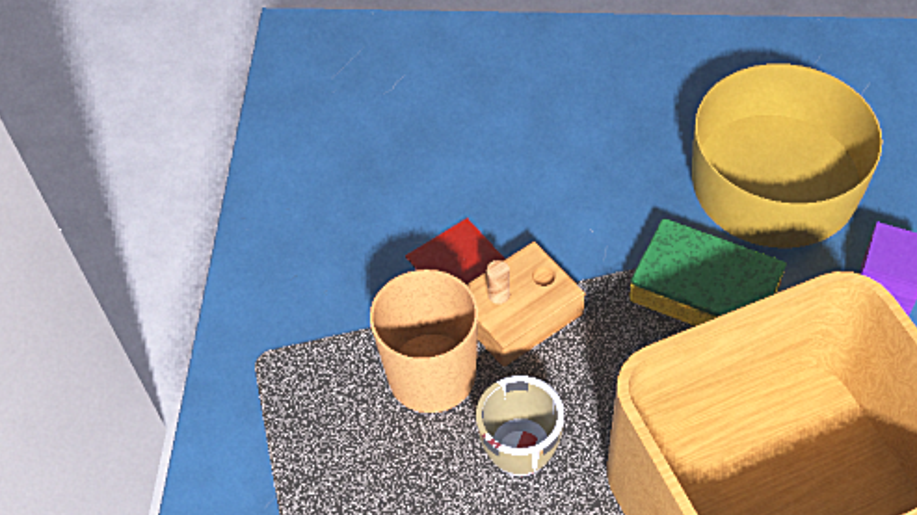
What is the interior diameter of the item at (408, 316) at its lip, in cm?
6.4
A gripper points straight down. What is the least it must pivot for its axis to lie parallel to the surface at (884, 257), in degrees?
90
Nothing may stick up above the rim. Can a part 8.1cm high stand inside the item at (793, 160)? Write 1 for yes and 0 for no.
0
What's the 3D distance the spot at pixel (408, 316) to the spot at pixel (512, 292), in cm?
7.3
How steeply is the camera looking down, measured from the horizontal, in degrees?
54
